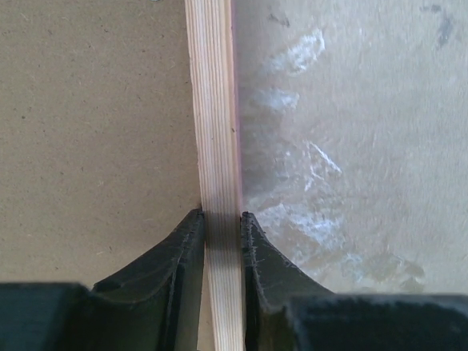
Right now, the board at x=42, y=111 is 0.095 m from the gripper tips.
